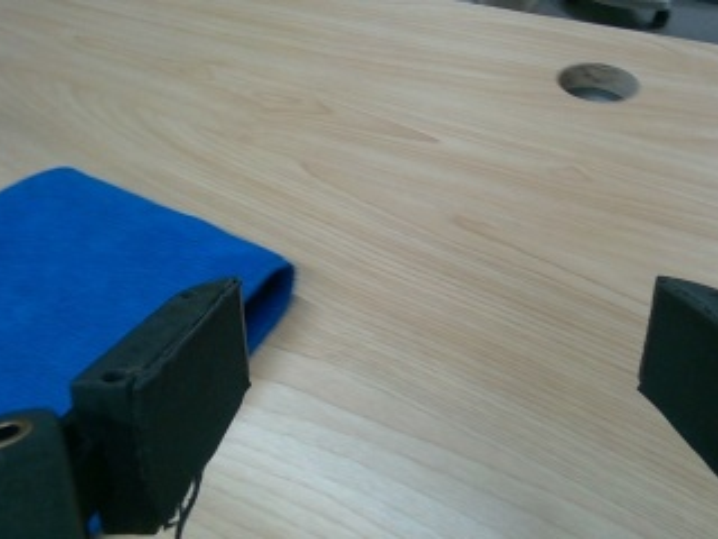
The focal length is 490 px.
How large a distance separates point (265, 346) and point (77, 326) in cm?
7.0

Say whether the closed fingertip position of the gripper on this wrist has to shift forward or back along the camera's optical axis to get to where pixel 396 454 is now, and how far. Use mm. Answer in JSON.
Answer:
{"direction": "forward", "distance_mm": 47}

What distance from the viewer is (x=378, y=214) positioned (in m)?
0.235

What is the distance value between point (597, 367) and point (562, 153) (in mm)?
129

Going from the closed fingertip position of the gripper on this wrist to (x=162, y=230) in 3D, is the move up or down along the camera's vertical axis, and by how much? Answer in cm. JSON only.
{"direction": "up", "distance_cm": 2.3}

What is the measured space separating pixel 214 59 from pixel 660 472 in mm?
367

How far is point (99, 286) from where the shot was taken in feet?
0.657

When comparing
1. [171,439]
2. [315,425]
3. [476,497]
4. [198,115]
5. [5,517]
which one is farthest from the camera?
[198,115]

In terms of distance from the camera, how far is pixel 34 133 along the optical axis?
316 mm

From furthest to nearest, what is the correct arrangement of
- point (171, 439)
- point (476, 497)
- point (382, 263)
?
point (382, 263)
point (476, 497)
point (171, 439)

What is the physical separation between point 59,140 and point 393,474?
0.283 m

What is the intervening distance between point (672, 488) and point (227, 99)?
1.019ft

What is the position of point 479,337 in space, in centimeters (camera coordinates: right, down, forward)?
(4.6, 2.6, 18.4)

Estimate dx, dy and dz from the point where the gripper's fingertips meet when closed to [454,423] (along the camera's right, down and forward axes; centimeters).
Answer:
(1.3, 4.6, 5.2)

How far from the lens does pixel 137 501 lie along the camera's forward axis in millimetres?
67

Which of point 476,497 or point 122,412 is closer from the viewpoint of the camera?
point 122,412

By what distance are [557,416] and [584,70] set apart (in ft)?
0.812

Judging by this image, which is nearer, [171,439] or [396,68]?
[171,439]

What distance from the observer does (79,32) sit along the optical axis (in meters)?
0.417

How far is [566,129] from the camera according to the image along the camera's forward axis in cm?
26.6

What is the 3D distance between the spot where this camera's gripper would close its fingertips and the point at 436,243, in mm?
110

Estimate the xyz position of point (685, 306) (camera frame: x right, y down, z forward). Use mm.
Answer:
(56, 6, 78)

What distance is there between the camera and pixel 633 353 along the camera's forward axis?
0.563 feet

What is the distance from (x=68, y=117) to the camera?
1.071ft

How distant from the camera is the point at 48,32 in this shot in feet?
1.385

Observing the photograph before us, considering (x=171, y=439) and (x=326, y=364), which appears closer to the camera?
(x=171, y=439)

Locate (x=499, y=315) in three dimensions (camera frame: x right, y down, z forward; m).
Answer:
(0.056, 0.018, 0.189)
